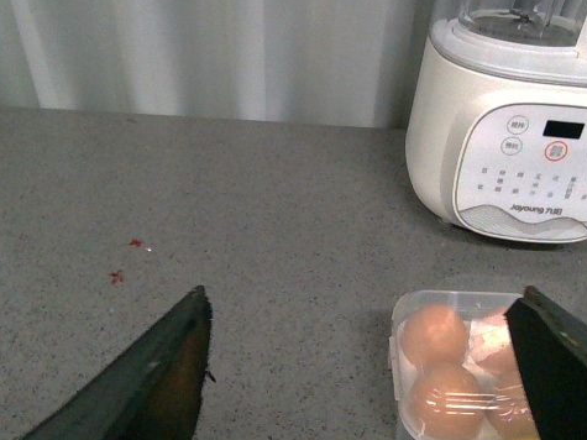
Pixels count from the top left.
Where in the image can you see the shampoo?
not in this picture
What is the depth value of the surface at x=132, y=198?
518 millimeters
